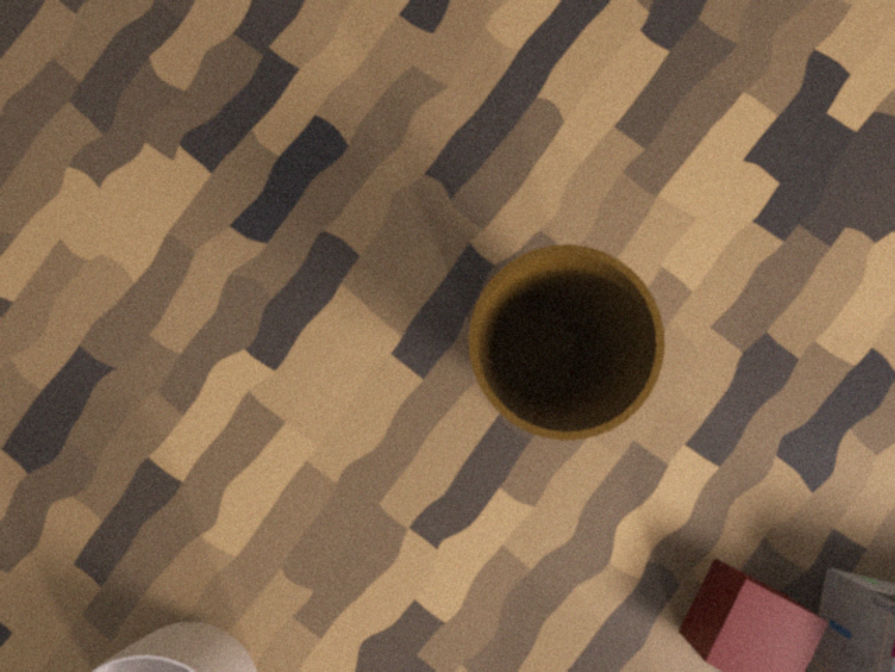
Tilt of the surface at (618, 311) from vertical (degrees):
6
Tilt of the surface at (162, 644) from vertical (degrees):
3
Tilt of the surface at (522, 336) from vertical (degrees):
90
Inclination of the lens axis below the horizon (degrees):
87
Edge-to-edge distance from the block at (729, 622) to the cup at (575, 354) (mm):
104
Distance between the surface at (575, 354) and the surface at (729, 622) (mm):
136
